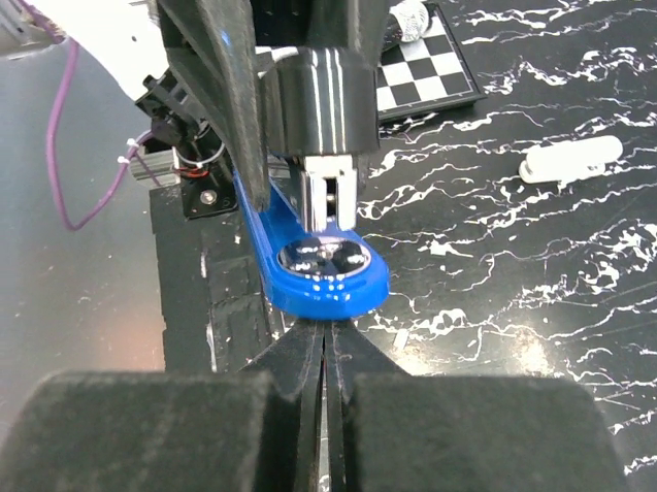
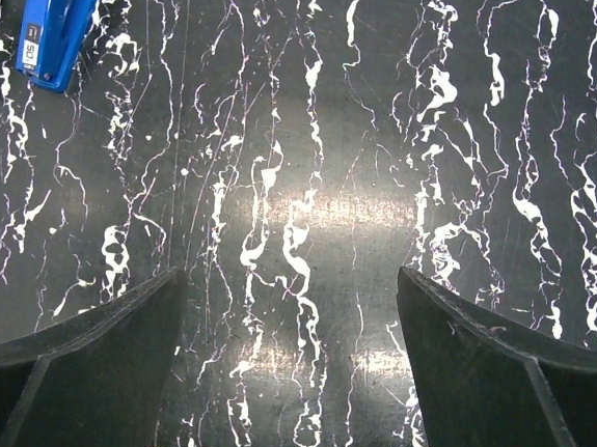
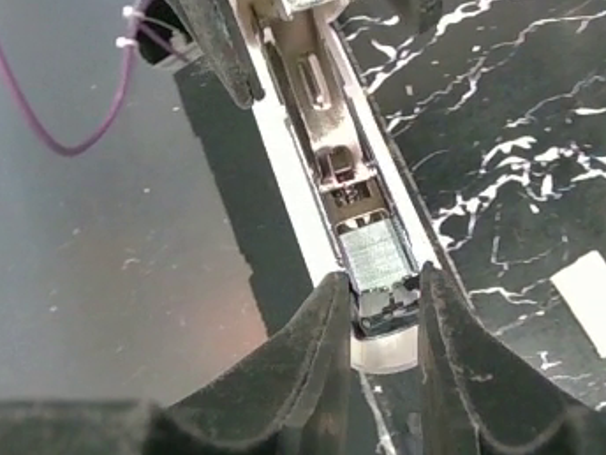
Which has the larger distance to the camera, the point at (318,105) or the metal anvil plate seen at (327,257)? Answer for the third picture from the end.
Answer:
The metal anvil plate seen at (327,257)
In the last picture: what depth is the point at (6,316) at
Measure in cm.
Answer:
61.2 centimeters
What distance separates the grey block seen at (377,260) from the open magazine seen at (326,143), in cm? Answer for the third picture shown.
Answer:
2.8 centimeters
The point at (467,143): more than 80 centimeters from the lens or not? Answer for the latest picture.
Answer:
No
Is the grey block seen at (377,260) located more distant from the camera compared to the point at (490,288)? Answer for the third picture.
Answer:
No
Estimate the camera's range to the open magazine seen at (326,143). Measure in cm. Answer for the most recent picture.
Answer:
15.0 centimeters
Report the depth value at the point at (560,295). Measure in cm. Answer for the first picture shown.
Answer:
46.1 centimeters
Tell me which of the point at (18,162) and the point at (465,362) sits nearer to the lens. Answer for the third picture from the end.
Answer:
The point at (465,362)
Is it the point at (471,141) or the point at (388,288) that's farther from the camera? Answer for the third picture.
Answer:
The point at (471,141)
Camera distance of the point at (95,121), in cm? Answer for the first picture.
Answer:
57.5 centimeters
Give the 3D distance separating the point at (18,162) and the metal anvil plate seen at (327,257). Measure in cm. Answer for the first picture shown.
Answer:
62.5 centimeters
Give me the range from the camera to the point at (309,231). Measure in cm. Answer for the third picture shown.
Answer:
14.4 centimeters
